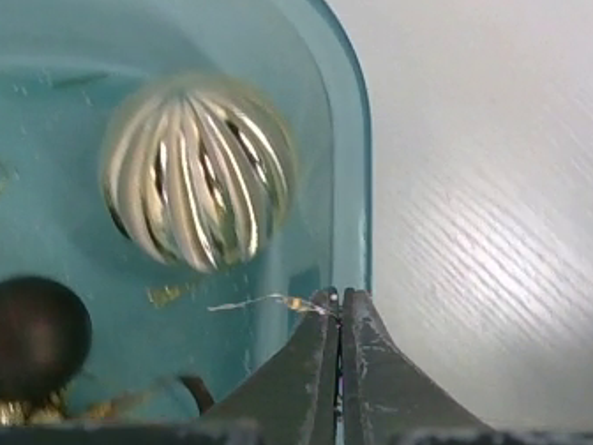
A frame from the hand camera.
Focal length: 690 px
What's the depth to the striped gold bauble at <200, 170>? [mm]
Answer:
about 238 millimetres
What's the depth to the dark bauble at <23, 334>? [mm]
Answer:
about 247 millimetres
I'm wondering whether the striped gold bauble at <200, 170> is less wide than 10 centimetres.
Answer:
yes
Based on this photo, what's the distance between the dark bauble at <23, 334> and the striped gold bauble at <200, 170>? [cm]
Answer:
about 8.8 centimetres
